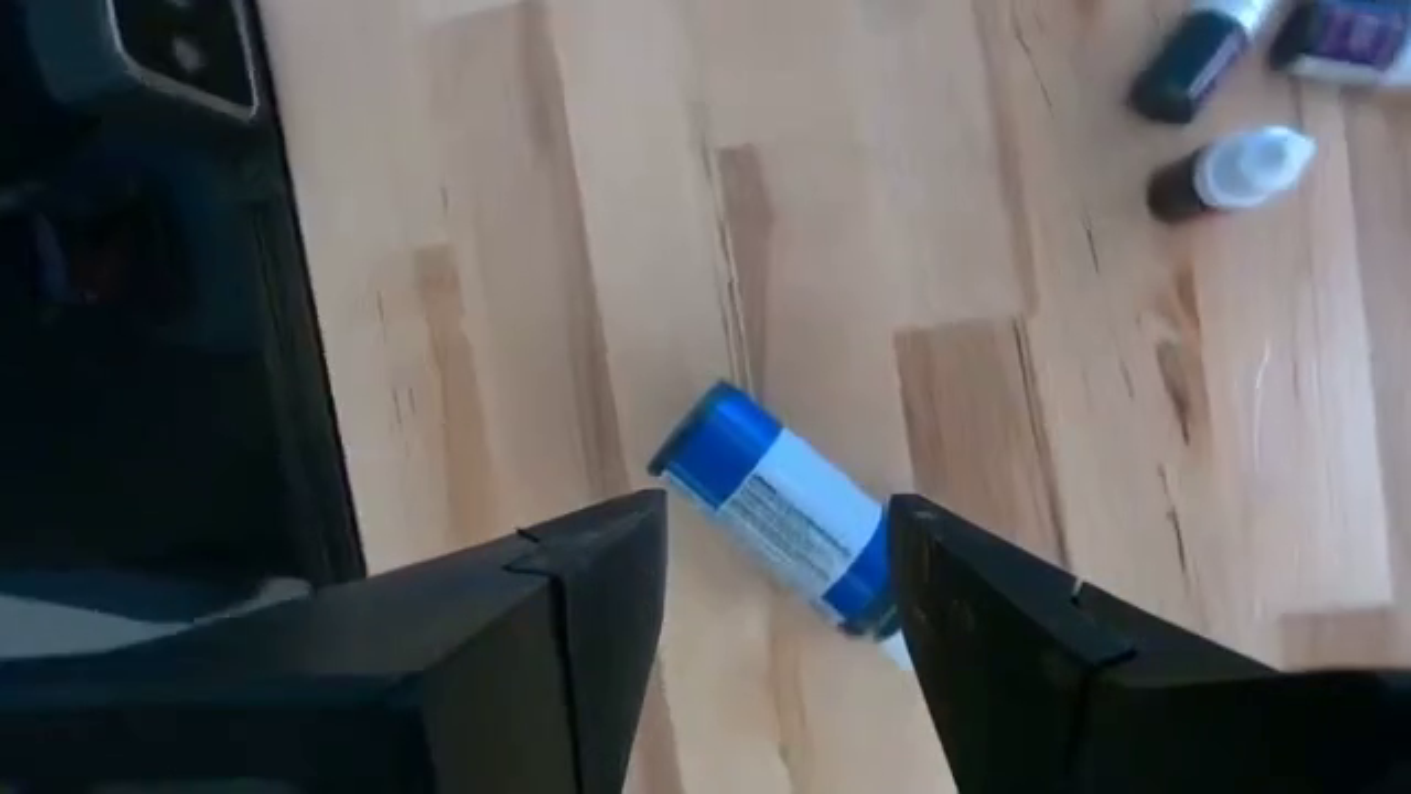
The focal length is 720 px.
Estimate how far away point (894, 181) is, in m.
0.213
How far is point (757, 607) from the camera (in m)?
0.231
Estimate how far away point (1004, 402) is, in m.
0.216
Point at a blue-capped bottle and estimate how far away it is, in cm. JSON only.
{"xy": [781, 519], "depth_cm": 18.3}
